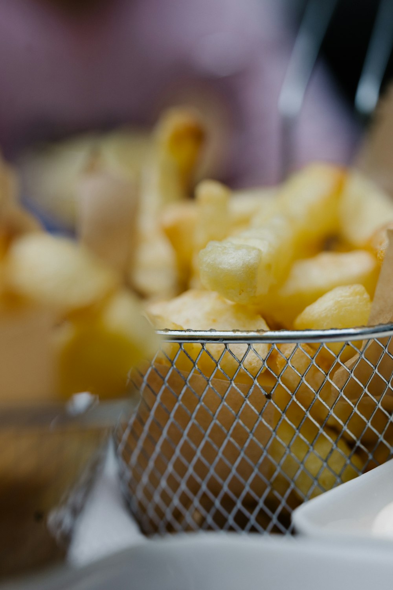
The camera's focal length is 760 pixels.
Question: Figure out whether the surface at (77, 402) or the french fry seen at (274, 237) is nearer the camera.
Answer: That's the surface at (77, 402).

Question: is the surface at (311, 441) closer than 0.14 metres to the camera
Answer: No

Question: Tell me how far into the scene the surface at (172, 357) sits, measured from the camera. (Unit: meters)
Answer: Looks like 0.228 metres.

